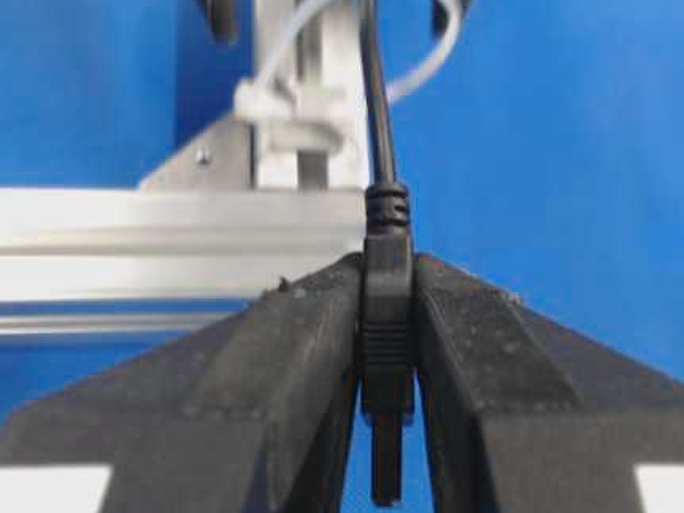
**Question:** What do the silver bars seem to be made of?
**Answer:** Metal, probably aluminium

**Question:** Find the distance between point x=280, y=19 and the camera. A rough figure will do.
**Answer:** ~280 millimetres

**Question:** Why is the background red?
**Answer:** The background isn't red; it's blue.

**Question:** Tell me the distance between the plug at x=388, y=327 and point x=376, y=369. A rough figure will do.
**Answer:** ~7 millimetres

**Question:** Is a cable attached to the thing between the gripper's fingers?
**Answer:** Yes, a dark cable runs up from the top of it.

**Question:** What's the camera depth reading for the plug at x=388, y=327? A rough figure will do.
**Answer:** ~144 millimetres

